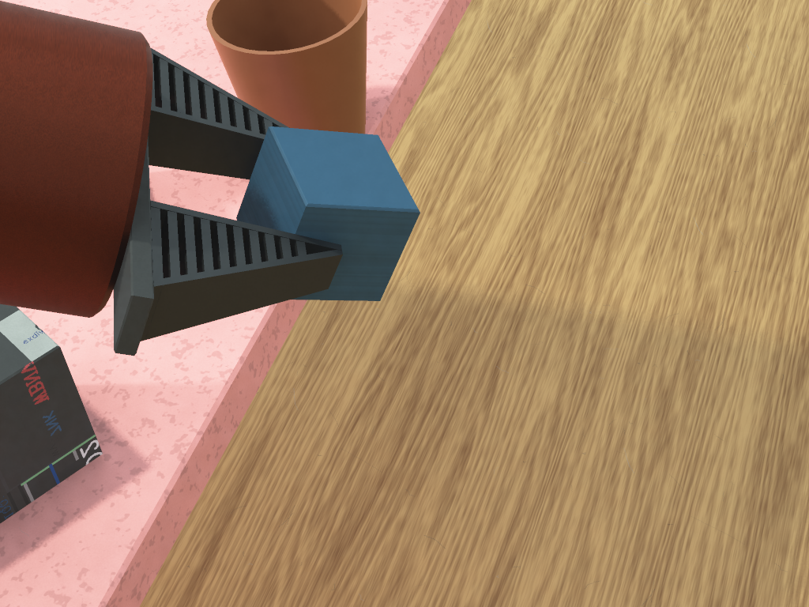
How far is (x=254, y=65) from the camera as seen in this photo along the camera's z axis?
0.745 m

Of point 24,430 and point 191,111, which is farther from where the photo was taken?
point 24,430

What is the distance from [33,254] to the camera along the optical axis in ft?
1.251

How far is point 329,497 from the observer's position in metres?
1.541

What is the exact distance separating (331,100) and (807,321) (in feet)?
3.347

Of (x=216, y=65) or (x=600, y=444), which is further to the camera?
(x=600, y=444)

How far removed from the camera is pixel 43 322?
740mm

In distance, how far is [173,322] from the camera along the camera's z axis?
1.280ft

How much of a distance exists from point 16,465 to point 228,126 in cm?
25.7

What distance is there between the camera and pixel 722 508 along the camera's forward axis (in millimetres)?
1471

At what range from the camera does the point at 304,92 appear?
75.6 centimetres

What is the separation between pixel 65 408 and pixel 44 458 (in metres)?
0.026

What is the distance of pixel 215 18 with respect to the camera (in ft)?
2.536

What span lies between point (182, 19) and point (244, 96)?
0.191 meters

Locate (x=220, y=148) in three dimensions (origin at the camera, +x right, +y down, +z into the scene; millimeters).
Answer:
(-57, -48, 446)

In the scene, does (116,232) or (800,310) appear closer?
(116,232)

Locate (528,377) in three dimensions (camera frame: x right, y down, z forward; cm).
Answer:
(14.2, 8.4, 163.4)
